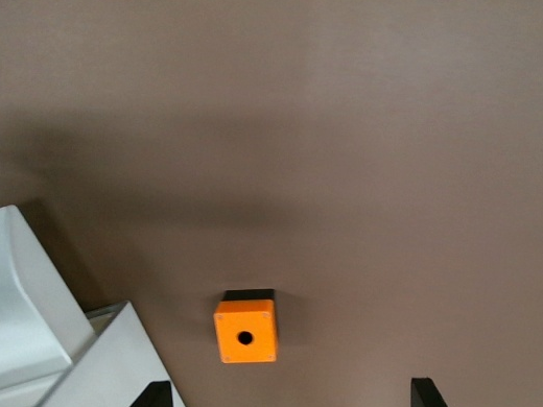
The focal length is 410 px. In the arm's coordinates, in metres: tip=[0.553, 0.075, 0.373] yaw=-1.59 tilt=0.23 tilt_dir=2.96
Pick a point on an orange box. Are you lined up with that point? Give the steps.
Orange box: at (245, 324)
Where the gripper would land: (318, 184)
Gap right in the picture ≈ -0.094 m
Gap up in the picture ≈ -0.168 m
Picture right, in the arm's axes = (cos(yaw), sin(yaw)) = (cos(-1.59), sin(-1.59)) = (-0.019, -1.000)
Picture up, in the arm's axes = (-sin(yaw), cos(yaw)) = (1.000, -0.019)
Move = gap right × picture right + gap up × picture up = -0.094 × (-0.019, -1.000) + (-0.168) × (1.000, -0.019) = (-0.166, 0.097) m
New position = tip + move = (0.553, 0.075) + (-0.166, 0.097) = (0.387, 0.172) m
Distance to move = √((-0.166)² + 0.097²) = 0.192 m
Lined up (within 0.02 m)? 0.192 ≥ 0.02, so no
